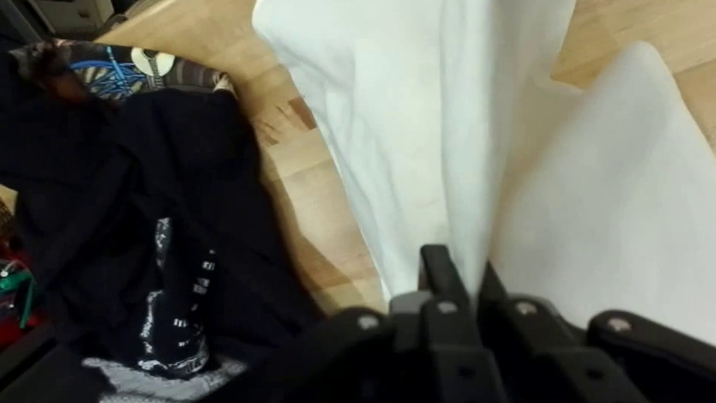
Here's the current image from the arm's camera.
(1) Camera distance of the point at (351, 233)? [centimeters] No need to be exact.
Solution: About 44 centimeters from the camera.
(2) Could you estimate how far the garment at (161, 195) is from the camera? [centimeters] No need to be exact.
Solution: About 45 centimeters.
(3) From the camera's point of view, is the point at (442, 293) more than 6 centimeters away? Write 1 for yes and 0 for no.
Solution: 1
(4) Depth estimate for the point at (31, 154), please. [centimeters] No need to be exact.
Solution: 44 centimeters from the camera.
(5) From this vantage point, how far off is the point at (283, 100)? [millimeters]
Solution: The camera is 413 millimeters from the point at (283, 100).
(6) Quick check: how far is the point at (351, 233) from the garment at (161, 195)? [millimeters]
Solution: Estimated: 158 millimeters.
